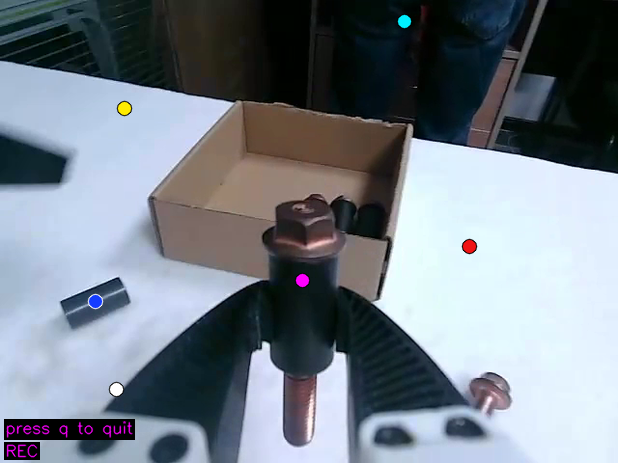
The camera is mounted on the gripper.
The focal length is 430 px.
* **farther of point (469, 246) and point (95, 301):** point (469, 246)
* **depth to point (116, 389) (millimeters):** 222
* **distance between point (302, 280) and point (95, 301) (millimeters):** 182
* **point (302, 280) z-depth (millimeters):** 115
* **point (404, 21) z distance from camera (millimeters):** 777
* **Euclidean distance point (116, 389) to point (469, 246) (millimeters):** 252
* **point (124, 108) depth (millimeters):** 483
